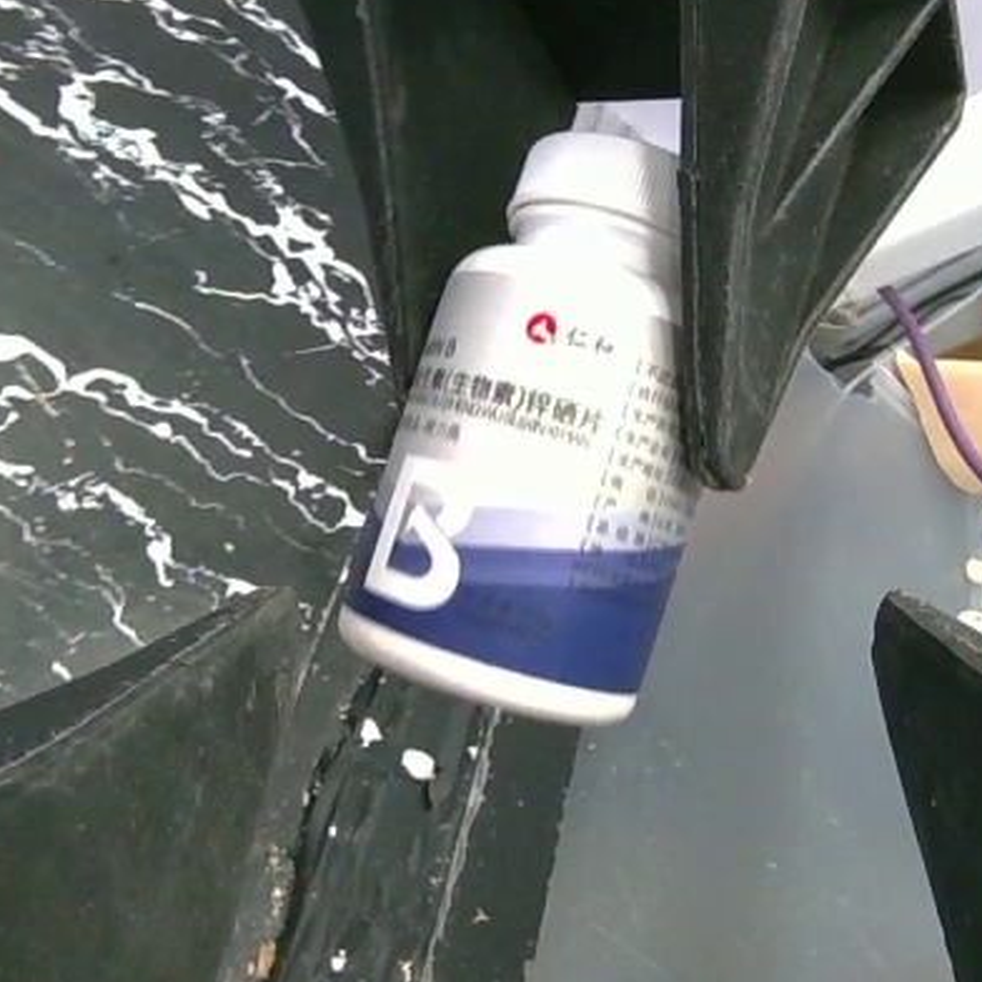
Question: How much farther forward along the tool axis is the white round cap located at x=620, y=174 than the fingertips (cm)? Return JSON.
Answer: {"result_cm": 5.0}

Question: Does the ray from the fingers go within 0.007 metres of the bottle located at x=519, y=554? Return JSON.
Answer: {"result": false}

